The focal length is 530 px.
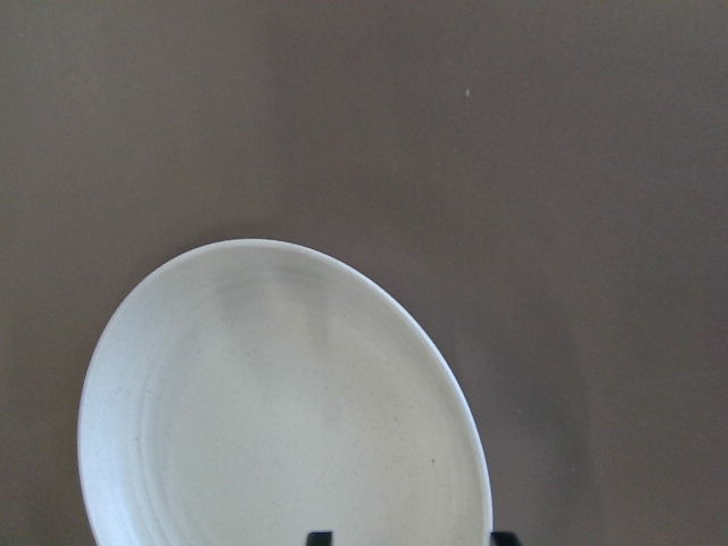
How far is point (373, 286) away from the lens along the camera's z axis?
21.4 cm

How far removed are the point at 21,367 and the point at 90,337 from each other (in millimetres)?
62

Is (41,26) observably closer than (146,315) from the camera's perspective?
No

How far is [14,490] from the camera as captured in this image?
315 millimetres

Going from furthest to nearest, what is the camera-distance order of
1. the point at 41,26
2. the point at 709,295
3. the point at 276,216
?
the point at 41,26
the point at 276,216
the point at 709,295

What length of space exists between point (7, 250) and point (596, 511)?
13.18 inches

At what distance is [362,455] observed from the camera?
0.22 m

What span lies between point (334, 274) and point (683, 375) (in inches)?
5.21

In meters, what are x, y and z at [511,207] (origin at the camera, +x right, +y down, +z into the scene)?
(0.056, -0.024, 0.201)

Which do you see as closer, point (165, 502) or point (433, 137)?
point (433, 137)

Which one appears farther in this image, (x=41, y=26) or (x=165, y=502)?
(x=41, y=26)

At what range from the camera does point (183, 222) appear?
259 mm

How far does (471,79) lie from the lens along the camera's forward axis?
0.670 ft

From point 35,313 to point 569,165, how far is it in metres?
0.29

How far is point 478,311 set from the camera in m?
0.21

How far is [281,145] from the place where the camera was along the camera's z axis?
0.24m

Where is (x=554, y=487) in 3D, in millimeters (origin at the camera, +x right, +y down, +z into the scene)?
(72, 82, 199)

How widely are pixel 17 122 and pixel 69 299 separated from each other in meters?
0.11

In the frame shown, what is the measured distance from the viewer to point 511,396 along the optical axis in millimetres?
204

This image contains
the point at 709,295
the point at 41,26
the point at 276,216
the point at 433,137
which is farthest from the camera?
the point at 41,26

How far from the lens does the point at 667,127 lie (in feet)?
0.59

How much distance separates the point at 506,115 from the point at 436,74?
1.31 inches

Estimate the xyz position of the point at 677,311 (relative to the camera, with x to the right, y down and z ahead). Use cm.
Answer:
(10.8, 1.4, 18.2)
